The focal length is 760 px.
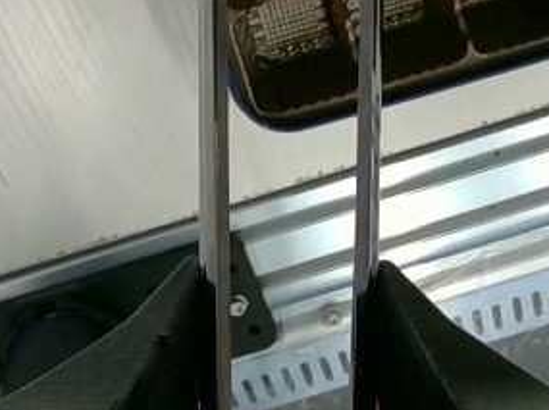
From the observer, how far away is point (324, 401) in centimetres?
43.3

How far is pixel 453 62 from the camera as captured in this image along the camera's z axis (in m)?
0.288

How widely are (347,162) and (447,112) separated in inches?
2.09

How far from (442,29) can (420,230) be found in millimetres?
116

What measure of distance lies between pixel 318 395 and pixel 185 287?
32.2 cm

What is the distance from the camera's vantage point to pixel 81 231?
0.371 metres

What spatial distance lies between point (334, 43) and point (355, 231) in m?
0.099

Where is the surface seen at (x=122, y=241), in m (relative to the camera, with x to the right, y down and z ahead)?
(-0.074, 0.018, 0.376)

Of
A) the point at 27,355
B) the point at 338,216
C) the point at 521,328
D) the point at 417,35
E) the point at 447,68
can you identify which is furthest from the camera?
the point at 521,328

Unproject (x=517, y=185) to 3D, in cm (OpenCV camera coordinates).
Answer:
(12.3, -1.0, 37.7)

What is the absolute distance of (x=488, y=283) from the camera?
1.328ft

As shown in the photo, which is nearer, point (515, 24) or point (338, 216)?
point (515, 24)

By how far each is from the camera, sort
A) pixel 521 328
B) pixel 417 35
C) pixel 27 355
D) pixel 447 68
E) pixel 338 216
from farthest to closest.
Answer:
pixel 521 328, pixel 338 216, pixel 27 355, pixel 417 35, pixel 447 68

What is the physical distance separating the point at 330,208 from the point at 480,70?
11.5cm

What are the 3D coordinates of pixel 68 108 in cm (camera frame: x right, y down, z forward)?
(-9.1, -4.3, 33.9)

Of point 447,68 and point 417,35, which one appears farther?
point 417,35

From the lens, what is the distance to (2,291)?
384 millimetres

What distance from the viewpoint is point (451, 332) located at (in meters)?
0.104

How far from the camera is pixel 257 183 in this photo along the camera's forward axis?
36.6 cm

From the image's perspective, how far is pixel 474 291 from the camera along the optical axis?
406 millimetres

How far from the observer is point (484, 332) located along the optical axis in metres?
0.421

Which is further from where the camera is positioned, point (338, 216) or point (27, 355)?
point (338, 216)
